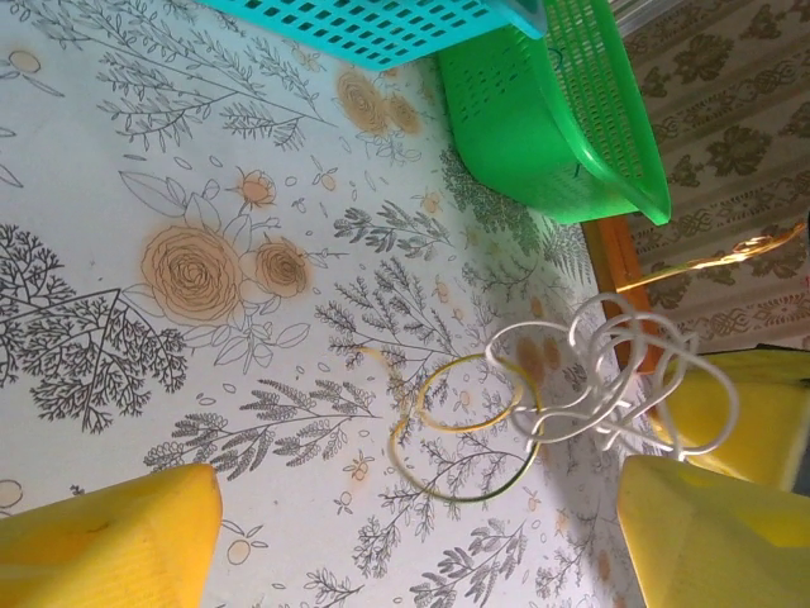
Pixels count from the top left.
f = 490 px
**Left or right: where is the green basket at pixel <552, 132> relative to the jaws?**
Horizontally, the green basket at pixel <552, 132> is offset from the gripper to the right.

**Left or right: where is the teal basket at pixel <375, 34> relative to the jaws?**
Horizontally, the teal basket at pixel <375, 34> is offset from the gripper to the left.

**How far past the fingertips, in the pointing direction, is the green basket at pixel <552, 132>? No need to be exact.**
Ignoring sideways offset, the green basket at pixel <552, 132> is ahead of the fingertips along the gripper's pointing direction by 26 cm.

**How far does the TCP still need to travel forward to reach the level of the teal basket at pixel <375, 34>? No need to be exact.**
Counting only the direction the gripper points, the teal basket at pixel <375, 34> is ahead of the jaw tips by 24 cm.

